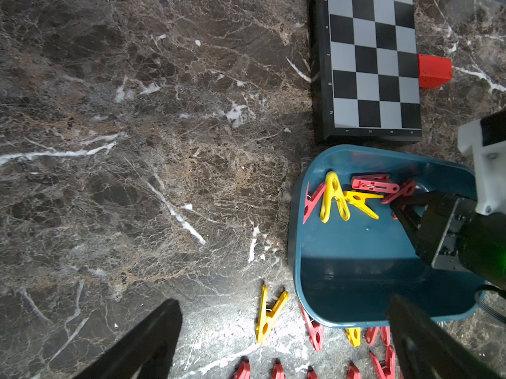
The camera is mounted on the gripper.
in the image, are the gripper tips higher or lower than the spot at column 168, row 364 higher
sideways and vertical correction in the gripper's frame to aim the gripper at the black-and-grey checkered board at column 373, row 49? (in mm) right: 116 millimetres, up: 109 millimetres
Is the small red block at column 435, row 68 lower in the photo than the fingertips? no
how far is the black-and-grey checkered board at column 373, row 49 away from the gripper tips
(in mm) 297 millimetres
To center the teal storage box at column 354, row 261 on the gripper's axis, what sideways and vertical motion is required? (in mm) right: 94 millimetres, down: 120 millimetres
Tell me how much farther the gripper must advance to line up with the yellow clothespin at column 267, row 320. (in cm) 8.7 centimetres
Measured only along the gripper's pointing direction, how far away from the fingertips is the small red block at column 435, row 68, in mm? 271 millimetres
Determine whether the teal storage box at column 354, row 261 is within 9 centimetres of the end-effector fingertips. no
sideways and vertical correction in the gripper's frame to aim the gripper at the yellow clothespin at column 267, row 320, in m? left: 0.016 metres, down: 0.144 metres
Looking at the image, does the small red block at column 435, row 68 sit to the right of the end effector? yes
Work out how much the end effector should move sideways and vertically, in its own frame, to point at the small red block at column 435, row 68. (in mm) right: 213 millimetres, up: 90 millimetres
